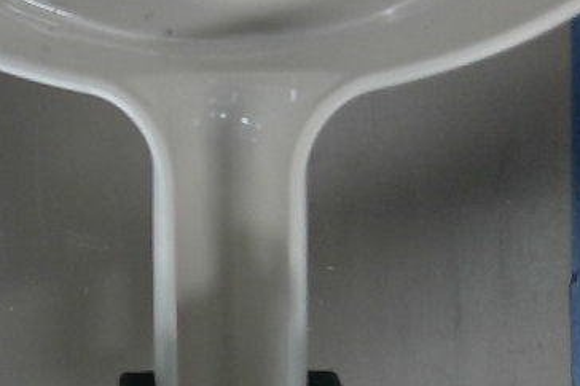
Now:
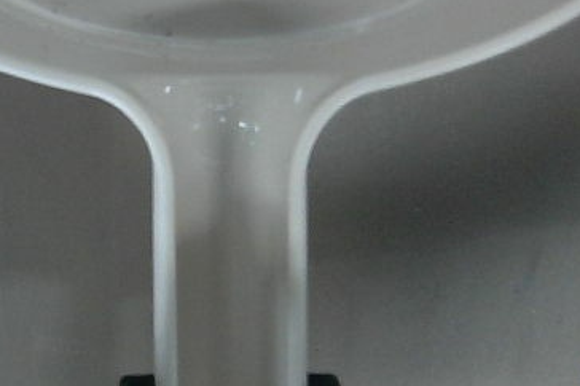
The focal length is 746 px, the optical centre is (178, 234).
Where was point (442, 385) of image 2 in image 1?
[431, 273]
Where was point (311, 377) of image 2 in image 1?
on the gripper
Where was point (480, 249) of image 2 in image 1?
[454, 148]
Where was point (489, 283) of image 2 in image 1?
[466, 178]
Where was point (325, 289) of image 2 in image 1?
[320, 189]
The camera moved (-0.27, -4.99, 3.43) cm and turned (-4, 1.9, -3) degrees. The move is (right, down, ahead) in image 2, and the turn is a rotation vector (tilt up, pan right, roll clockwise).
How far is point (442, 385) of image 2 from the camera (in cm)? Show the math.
In image 1: (431, 273)
Lens distortion: small
With the camera's turn undone = (431, 273) rotated by (4, -1.9, 3) degrees = (402, 233)
Disparity in y = 233 - 385 = -152 px
Pixels from centre = 233 - 234 = -1 px
Depth = (focal length * move down - pixels from centre * move ahead) / disparity = (746 * (-4.99) - (-1) * 3.43) / (-152) = (-3722.54 - (-3.43)) / (-152) = -3719.11 / (-152) = 24.5 cm
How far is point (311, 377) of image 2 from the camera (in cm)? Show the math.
In image 1: it moves with the camera, so can't triangulate
Depth: about 15.3 cm
